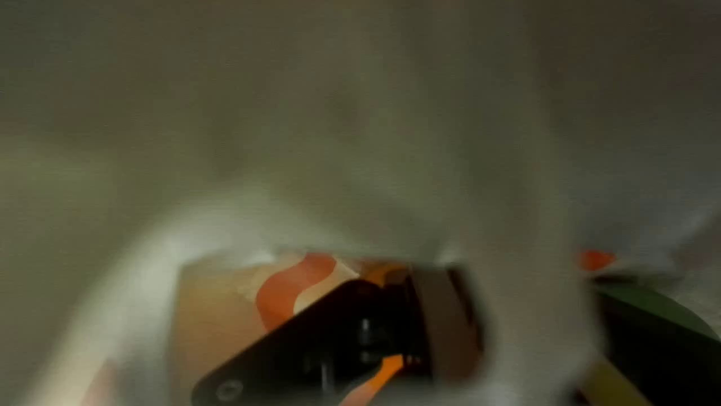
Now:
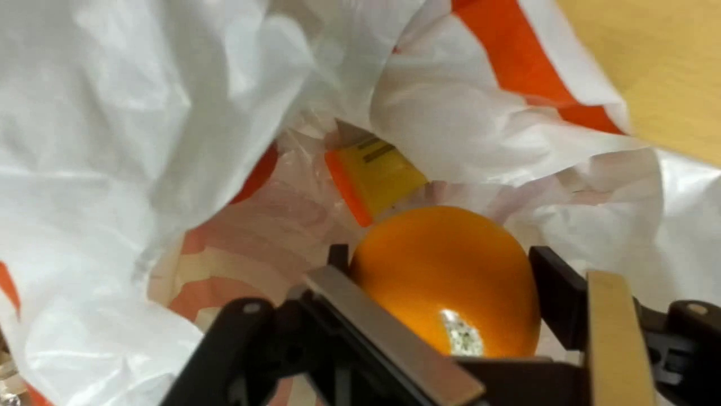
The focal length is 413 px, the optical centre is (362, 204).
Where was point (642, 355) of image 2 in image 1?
on the gripper
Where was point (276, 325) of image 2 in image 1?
on the gripper
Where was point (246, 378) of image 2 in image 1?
on the gripper
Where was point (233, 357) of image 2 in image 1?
on the gripper
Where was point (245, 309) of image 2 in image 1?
on the gripper
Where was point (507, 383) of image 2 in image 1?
on the gripper
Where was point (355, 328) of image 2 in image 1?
on the gripper
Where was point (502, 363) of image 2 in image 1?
on the gripper
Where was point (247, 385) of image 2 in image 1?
on the gripper
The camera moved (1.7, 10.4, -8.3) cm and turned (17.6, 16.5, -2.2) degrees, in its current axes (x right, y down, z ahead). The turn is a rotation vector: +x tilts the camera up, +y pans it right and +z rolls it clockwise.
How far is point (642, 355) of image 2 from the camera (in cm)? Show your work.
Match in image 1: it moves with the camera, so can't triangulate
Estimated depth: about 8.8 cm
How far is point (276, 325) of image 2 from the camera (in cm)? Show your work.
Match in image 1: it moves with the camera, so can't triangulate
Estimated depth: about 10.9 cm
